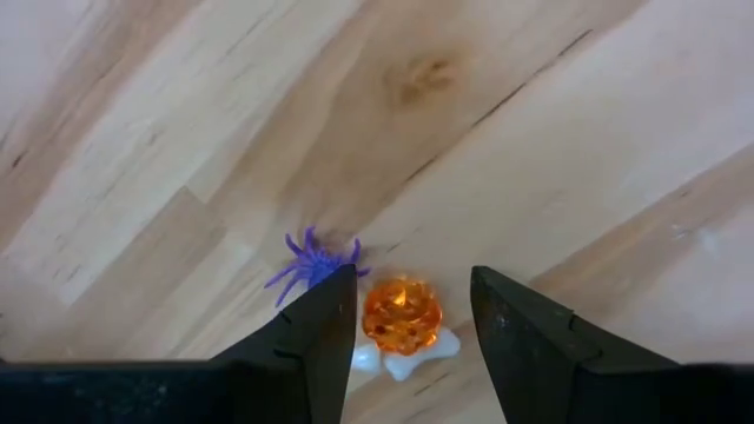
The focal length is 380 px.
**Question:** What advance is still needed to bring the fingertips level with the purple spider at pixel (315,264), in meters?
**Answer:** Roughly 0.008 m

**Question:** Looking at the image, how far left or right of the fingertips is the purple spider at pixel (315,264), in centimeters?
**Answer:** 3.0 cm left

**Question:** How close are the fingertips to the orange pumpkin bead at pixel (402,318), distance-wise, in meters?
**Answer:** Roughly 0.013 m

